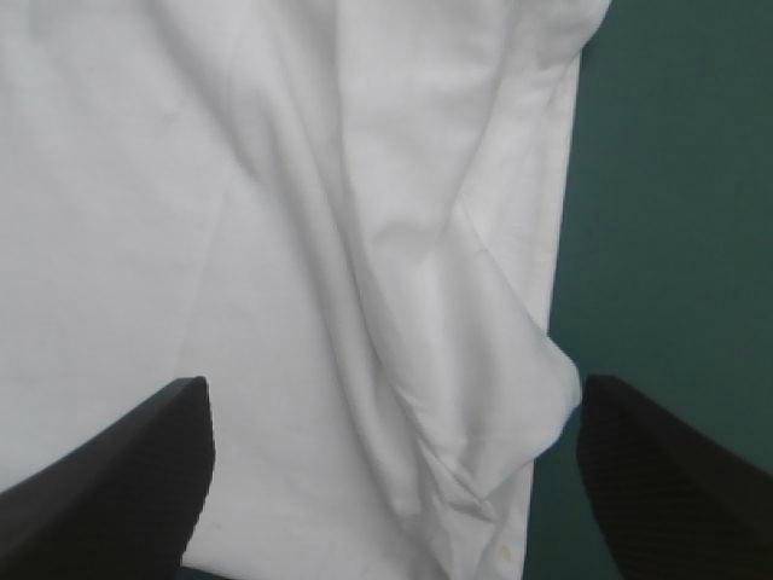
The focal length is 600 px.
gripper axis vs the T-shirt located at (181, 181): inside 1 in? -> Nope.
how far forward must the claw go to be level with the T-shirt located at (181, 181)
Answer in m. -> Roughly 0.149 m.
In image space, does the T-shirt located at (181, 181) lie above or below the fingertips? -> Above.
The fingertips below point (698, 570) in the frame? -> Nope.
